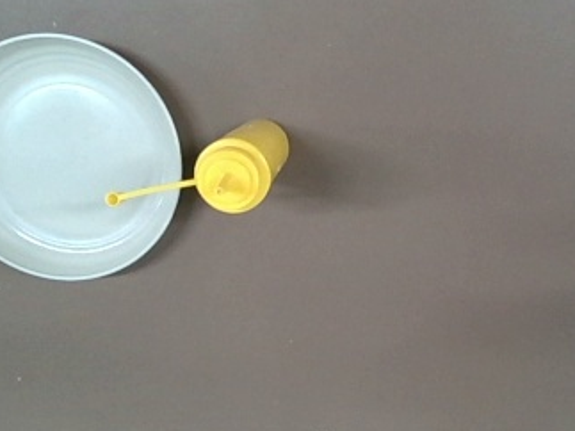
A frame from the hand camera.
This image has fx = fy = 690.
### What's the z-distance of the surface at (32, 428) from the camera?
65.6 cm

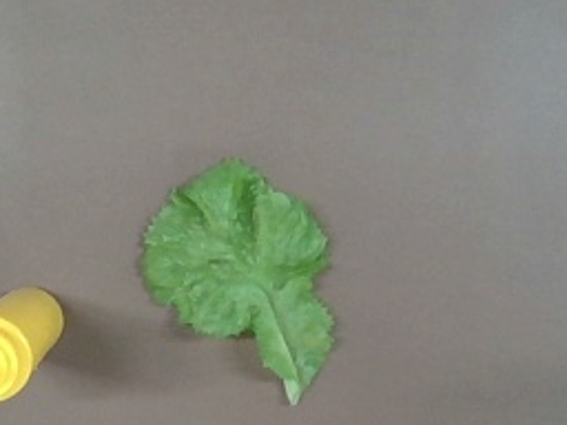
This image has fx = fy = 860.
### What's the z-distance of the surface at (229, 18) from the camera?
58.7 cm

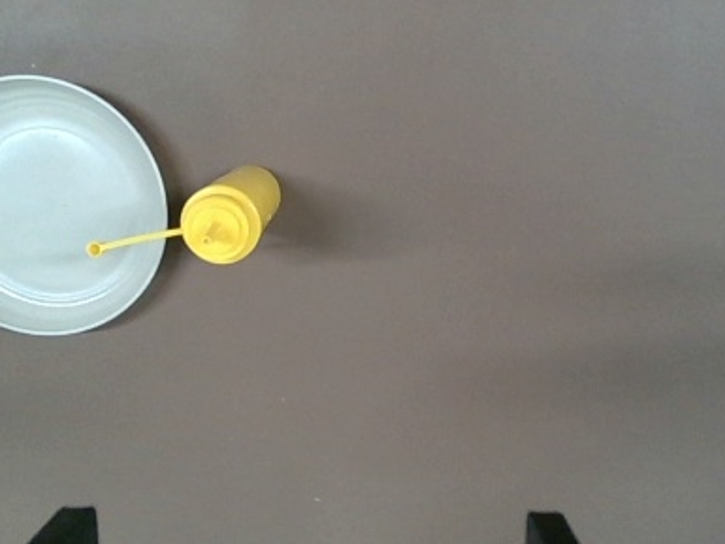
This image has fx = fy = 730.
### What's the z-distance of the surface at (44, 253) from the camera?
57.4 cm

